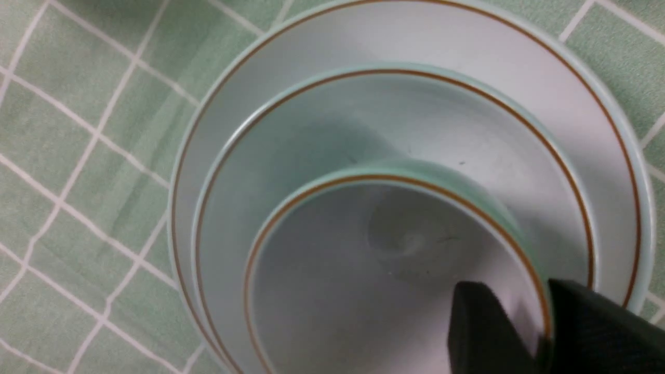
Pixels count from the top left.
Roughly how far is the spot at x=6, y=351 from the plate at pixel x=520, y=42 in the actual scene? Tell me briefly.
The distance separating the spot at x=6, y=351 and the plate at pixel x=520, y=42 is roughly 27.7 centimetres.
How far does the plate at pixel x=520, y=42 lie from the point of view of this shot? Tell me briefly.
The plate at pixel x=520, y=42 appears at a camera distance of 15.9 centimetres.
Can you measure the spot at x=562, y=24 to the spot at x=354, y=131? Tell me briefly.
The estimated distance from the spot at x=354, y=131 to the spot at x=562, y=24 is 8.7 centimetres.
